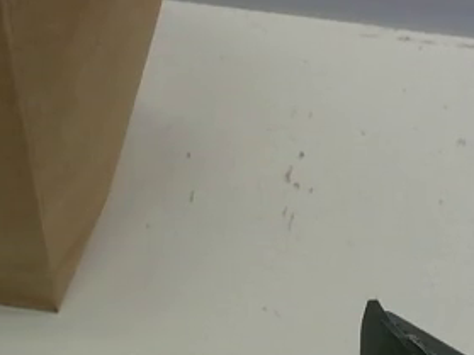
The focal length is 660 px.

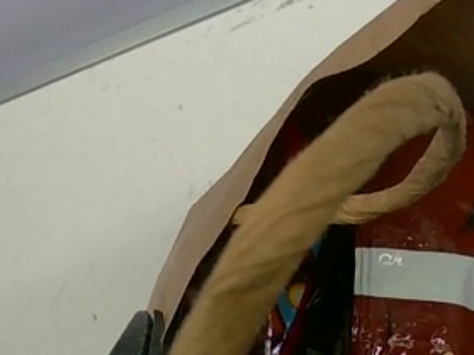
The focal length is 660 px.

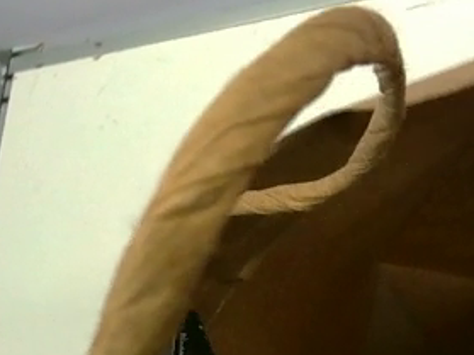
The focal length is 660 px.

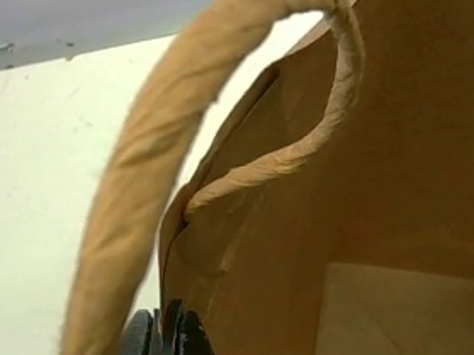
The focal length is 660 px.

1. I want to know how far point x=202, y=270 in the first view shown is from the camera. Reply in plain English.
About 552 mm.
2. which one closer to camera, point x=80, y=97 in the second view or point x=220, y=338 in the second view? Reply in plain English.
The nearer one is point x=220, y=338 in the second view.
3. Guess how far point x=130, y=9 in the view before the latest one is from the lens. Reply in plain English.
Maybe 641 mm.
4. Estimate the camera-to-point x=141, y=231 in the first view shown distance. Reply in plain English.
The camera is 569 mm from point x=141, y=231 in the first view shown.
